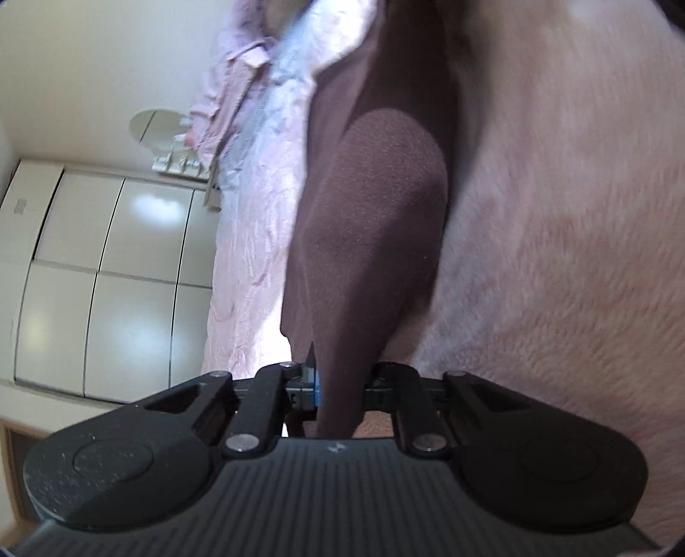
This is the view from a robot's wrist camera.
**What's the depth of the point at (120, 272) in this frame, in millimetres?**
1865

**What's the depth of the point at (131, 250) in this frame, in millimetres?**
1937

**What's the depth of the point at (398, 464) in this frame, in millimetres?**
56

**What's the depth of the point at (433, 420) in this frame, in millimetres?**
69

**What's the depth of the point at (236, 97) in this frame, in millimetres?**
931

